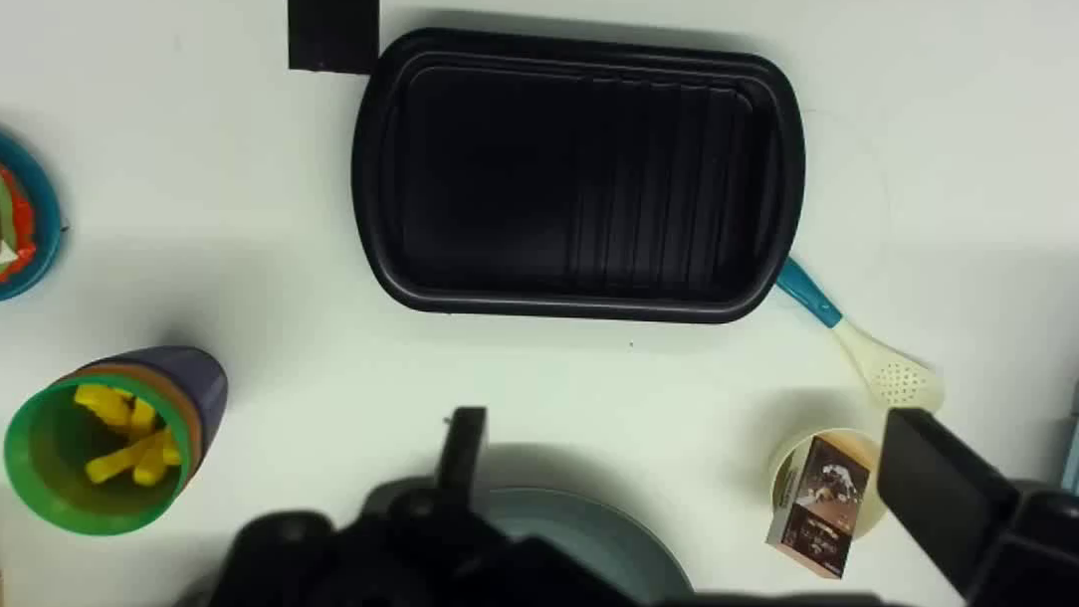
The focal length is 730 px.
- To put the green cup dead centre, is aiming the camera a bit more to the left the correct fix?
- Yes.
- For the green cup to be deleted by the crop, which half of the frame should be trimmed off, right or left?
- Left.
